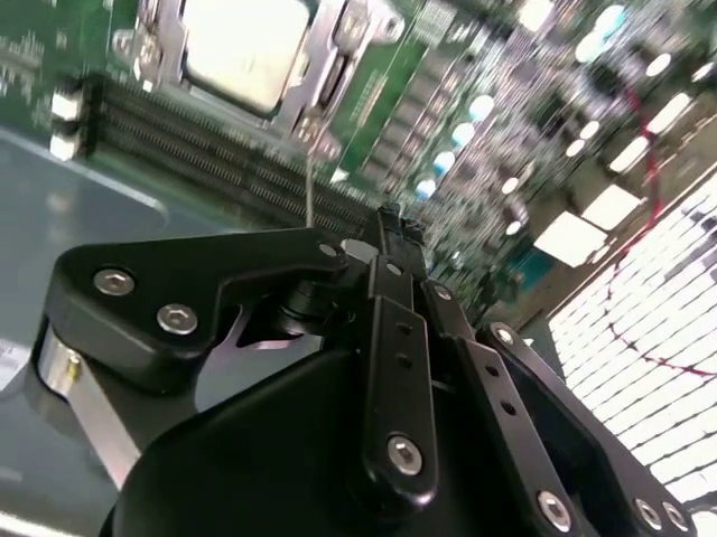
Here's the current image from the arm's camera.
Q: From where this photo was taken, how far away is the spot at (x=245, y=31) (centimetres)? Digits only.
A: 16.5
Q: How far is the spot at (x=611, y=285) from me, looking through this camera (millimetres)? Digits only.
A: 170
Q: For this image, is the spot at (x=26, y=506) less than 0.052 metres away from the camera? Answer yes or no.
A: no
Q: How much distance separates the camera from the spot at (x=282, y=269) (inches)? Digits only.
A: 3.8
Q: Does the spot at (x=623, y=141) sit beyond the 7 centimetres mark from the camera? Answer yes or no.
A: yes
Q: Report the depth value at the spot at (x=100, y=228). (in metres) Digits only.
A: 0.194
